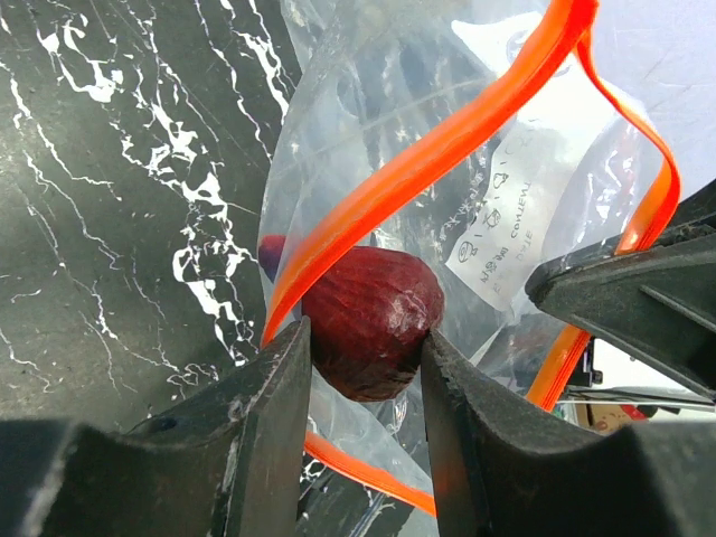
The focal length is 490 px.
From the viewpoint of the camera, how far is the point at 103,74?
0.270m

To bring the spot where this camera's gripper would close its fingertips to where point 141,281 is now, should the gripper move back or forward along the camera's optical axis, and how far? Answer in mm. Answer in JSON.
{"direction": "forward", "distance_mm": 135}

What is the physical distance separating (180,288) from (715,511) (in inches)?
11.99

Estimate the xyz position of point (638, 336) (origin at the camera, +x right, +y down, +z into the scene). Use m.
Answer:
(0.106, 0.026, 0.178)

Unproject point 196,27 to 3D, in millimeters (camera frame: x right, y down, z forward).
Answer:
(-105, -157, 316)

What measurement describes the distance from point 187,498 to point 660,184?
0.563 ft

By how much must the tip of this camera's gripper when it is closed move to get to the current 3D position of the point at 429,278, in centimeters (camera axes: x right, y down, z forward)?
(1.9, -1.7, -0.6)

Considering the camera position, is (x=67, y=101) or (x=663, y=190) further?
(x=67, y=101)

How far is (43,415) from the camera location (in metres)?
0.243

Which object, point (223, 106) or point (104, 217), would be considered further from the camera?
point (223, 106)

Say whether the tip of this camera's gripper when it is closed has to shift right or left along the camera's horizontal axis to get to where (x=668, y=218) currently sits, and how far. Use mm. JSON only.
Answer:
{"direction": "right", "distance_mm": 104}

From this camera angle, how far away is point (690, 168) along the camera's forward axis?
0.607 meters

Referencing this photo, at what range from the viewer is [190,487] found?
0.052 meters

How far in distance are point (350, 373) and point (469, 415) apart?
6.2cm

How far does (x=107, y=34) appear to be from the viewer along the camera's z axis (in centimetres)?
27.3

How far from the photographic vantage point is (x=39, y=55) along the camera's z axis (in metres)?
0.247

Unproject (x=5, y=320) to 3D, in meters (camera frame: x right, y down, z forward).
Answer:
(-0.168, 0.025, 0.232)

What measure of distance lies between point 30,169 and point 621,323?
0.909 feet

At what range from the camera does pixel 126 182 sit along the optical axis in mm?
279

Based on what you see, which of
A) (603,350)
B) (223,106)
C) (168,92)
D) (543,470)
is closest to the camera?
(543,470)

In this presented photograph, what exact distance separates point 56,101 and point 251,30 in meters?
0.152

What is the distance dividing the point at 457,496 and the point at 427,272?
80 mm

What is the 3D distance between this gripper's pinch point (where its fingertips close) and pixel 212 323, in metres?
0.197

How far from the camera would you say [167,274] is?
29.6 cm

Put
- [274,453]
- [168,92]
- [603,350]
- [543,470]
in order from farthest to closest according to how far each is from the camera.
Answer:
[603,350] → [168,92] → [274,453] → [543,470]

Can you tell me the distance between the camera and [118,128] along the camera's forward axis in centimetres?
27.6

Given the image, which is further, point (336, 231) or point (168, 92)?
point (168, 92)
